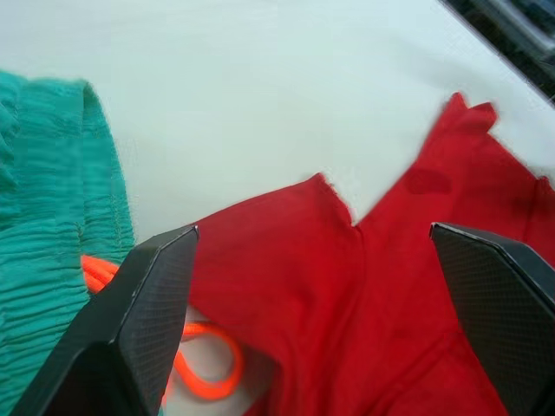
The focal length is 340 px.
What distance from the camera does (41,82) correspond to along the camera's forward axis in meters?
0.15

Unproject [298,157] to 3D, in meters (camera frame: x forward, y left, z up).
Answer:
(0.235, -0.015, 0.035)

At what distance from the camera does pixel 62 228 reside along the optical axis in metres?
0.12

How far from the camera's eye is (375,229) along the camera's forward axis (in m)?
0.23

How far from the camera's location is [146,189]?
7.03 inches

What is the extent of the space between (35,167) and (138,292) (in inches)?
4.24

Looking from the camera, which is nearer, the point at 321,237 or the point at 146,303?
the point at 146,303

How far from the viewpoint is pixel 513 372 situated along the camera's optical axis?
6.6cm

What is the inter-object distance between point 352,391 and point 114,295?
0.434 ft

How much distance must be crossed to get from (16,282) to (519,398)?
13.5cm

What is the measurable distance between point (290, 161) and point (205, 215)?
0.07 m

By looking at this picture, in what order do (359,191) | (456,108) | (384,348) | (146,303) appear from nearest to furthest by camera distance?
(146,303) < (384,348) < (359,191) < (456,108)

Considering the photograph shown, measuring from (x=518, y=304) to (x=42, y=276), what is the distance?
0.434ft

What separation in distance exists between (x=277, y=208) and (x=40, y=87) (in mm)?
129

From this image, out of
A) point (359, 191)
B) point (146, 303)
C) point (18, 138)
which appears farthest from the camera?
point (359, 191)

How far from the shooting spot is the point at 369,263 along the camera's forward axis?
8.18 inches

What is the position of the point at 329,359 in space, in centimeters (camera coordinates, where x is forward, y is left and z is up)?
(16.2, -2.5, -7.1)

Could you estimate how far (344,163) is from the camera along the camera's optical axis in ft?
0.82

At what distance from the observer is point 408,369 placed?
0.17 meters

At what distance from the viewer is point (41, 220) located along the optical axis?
0.13m

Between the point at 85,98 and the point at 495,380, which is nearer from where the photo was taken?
the point at 495,380

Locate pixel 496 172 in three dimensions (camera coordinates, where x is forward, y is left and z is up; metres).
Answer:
(0.323, -0.209, 0.034)

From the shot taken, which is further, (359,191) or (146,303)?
(359,191)
